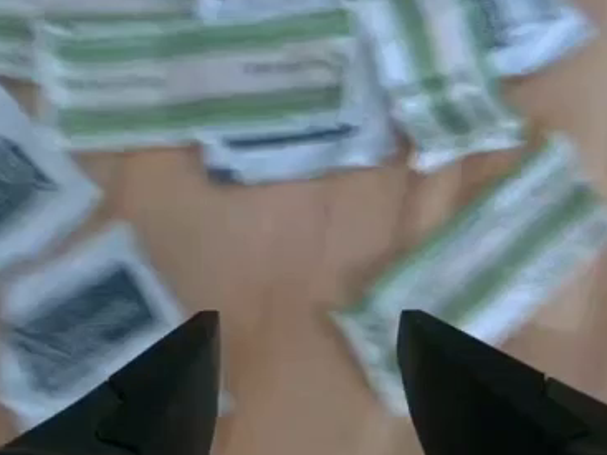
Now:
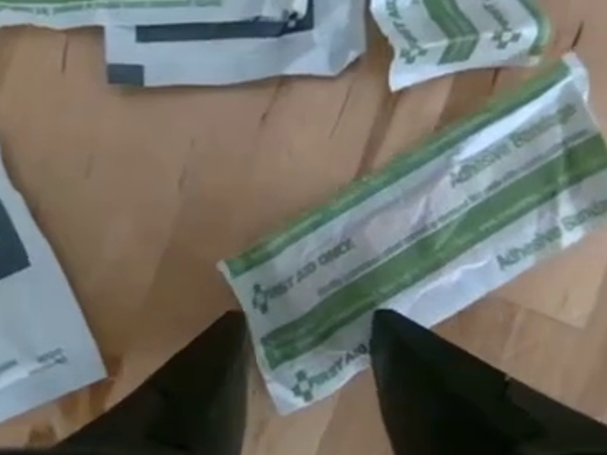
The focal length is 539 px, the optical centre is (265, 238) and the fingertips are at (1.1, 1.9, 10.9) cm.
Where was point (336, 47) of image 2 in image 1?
[373, 145]
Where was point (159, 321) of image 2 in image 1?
[271, 353]
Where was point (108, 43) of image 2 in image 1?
[207, 155]
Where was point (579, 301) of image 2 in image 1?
[576, 314]
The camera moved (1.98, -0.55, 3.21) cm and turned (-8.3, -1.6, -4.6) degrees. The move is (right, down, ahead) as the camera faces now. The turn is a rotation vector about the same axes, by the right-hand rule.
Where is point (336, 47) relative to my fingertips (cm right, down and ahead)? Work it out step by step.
In image 1: (373, 145)
Lens distortion: small
Without the rotation = (373, 145) rotated by (8.3, 1.6, 4.6) degrees = (404, 71)
Disparity in x = 404 - 336 = 68 px
Pixels from centre = 404 - 265 = 139 px
Depth = (focal length · move right - pixels from centre · move ahead) / disparity = (539 · 1.98 - 139 · 3.21) / 68 = (1067.22 - 446.19) / 68 = 621.03 / 68 = 9.1 cm
Right of the camera = (x - centre x) · depth / focal length = (336 - 265) · 9.1 / 539 = 1.2 cm
Down from the camera = (y - centre y) · depth / focal length = (47 - 238) · 9.1 / 539 = -3.2 cm
Offset = (right, down, depth) - fingertips = (1.2, -3.2, 9.1) - (1.1, 1.9, 10.9) = (0.1, -5.1, -1.8) cm
Would closing now pinch that exact spot? no
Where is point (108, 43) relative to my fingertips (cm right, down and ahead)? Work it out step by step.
In image 1: (207, 155)
Lens distortion: small
Without the rotation = (207, 155) rotated by (8.3, 1.6, 4.6) degrees = (231, 69)
Disparity in x = 231 - 108 = 123 px
Pixels from centre = 231 - 265 = -34 px
Depth = (focal length · move right - pixels from centre · move ahead) / disparity = (539 · 1.98 - (-34) · 3.21) / 123 = (1067.22 - (-109.14)) / 123 = 1176.36 / 123 = 9.6 cm
Right of the camera = (x - centre x) · depth / focal length = (108 - 265) · 9.6 / 539 = -2.8 cm
Down from the camera = (y - centre y) · depth / focal length = (43 - 238) · 9.6 / 539 = -3.5 cm
Offset = (right, down, depth) - fingertips = (-2.8, -3.5, 9.6) - (1.1, 1.9, 10.9) = (-3.9, -5.4, -1.3) cm
Would closing now pinch that exact spot? no
